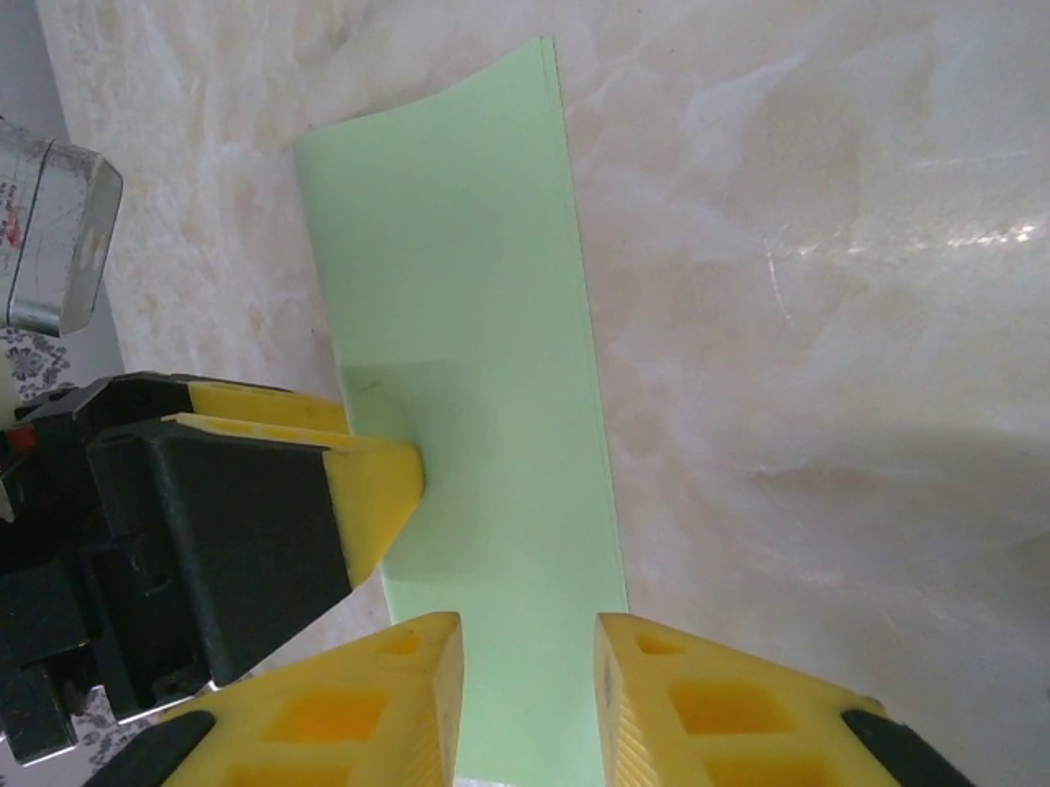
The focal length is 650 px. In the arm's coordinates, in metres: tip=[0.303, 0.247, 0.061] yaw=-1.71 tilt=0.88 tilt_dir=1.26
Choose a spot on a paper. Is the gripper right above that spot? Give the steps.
Paper: pixel (438, 197)
Going straight down, the gripper lands at: (726, 531)
Gap right in the picture: about -0.088 m
Gap up in the picture: about 0.060 m
Picture right, in the arm's axes = (cos(yaw), sin(yaw)) = (cos(-1.71), sin(-1.71)) = (-0.139, -0.990)
Picture up, in the arm's axes = (-sin(yaw), cos(yaw)) = (0.990, -0.139)
Move = gap right * picture right + gap up * picture up = -0.088 * (-0.139, -0.990) + 0.060 * (0.990, -0.139) = (0.072, 0.079) m
New position = tip + move = (0.303, 0.247) + (0.072, 0.079) = (0.375, 0.326) m
Length of the move = sqrt(0.072^2 + 0.079^2) = 0.107 m
Lined up (within 0.02 m)? 0.107 >= 0.02, so no
